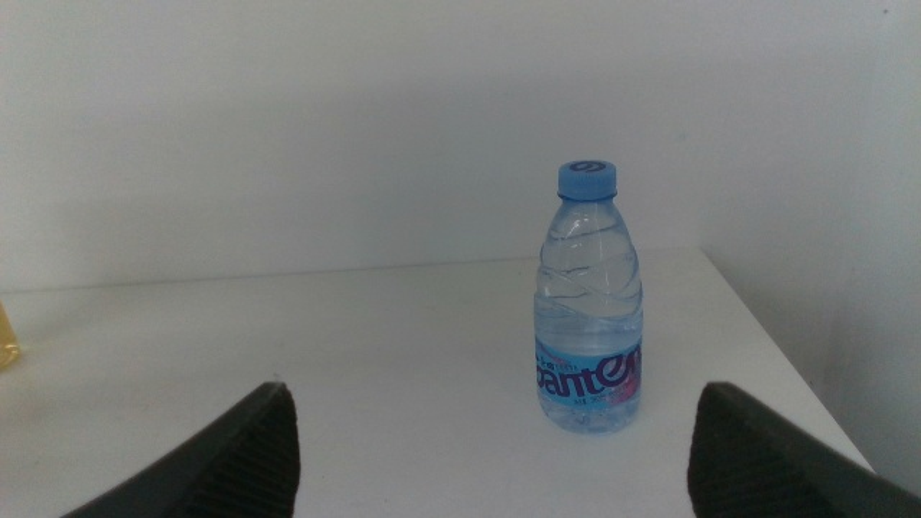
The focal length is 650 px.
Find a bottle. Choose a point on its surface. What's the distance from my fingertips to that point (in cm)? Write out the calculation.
Where the fingertips would meet: at (496, 433), depth ~ 11.9 cm
Bottle: at (590, 287), depth ~ 36.7 cm
Ahead = object depth - fingertip depth = 36.7 - 11.9 = 24.8 cm
Right of the fingertips ~ 6.7 cm
Down from the fingertips ~ -1.6 cm
Total distance = sqrt(ahead**2 + right**2 + down**2) = sqrt(24.8**2 + 6.7**2 + (-1.6)**2) = 25.7 cm
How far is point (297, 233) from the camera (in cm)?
65.9
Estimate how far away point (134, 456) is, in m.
0.414
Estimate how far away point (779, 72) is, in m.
0.582
